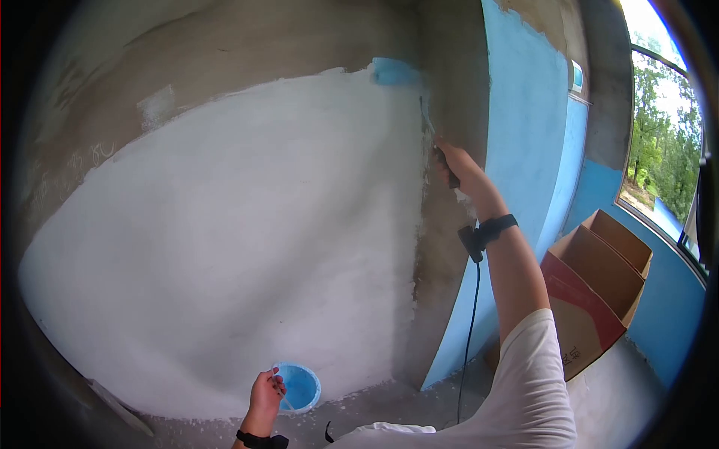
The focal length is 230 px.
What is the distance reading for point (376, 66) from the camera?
1.418 ft

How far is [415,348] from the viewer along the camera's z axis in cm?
100.1

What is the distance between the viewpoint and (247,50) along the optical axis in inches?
12.74

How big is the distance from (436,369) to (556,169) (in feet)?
3.658

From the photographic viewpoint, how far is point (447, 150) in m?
0.402

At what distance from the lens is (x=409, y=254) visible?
759 millimetres

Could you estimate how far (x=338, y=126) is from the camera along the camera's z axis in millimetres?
473

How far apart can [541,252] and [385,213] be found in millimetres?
1733

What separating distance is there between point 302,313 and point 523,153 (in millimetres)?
804

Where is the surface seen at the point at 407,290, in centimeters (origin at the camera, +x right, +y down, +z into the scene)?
(17.5, 30.2, 85.6)

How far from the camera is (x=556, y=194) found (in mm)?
1209

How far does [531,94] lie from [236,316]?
102.0 centimetres

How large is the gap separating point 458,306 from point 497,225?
1.457 feet

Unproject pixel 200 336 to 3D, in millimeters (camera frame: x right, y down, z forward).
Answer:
(-580, 441, 581)

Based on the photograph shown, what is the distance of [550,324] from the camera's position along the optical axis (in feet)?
0.717

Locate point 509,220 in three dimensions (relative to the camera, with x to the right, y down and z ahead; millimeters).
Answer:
(241, 13, 325)

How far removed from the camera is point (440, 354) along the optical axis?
86.3cm

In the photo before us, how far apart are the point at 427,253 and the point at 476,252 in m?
0.334
